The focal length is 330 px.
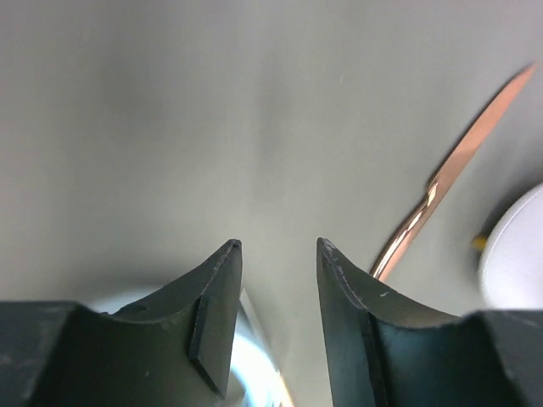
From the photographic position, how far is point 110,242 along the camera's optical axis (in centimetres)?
21.5

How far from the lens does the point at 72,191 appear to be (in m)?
0.196

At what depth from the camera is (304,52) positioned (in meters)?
0.202

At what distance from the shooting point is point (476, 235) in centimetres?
30.4

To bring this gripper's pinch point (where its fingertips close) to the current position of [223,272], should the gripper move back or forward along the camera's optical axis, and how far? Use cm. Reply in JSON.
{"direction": "back", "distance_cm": 4.4}

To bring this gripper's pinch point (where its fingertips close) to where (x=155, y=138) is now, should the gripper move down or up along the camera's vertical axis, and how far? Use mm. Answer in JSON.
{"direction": "up", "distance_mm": 58}

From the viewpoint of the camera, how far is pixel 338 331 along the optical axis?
0.311 ft

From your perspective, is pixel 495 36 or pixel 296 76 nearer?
pixel 296 76

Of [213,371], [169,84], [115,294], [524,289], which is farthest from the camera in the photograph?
[524,289]

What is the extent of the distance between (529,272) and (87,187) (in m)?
0.359

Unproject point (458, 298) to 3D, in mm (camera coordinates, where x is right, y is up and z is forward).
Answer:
(185, -95, 332)

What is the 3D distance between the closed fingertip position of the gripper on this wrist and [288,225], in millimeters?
97

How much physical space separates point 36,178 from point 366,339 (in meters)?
0.203

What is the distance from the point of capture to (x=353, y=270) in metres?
0.105

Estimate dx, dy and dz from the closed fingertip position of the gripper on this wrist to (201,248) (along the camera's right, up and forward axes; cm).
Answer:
(-5.3, -1.2, 8.5)

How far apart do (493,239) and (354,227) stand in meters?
0.127

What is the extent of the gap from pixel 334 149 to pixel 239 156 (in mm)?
67

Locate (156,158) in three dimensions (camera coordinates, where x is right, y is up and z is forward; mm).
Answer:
(-73, 28, 203)

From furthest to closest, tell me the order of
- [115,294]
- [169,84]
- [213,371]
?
[115,294]
[169,84]
[213,371]

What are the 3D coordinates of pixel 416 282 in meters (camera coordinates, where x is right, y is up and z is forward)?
(0.130, -0.073, 0.306)

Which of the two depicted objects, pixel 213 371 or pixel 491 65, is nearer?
pixel 213 371

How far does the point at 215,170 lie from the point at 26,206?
11.2cm

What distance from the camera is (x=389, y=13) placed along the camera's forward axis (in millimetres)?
207

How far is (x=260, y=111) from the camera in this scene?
0.686 feet

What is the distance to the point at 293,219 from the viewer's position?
246 mm

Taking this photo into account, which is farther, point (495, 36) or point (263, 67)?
point (495, 36)

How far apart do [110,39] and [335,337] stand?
0.593 feet
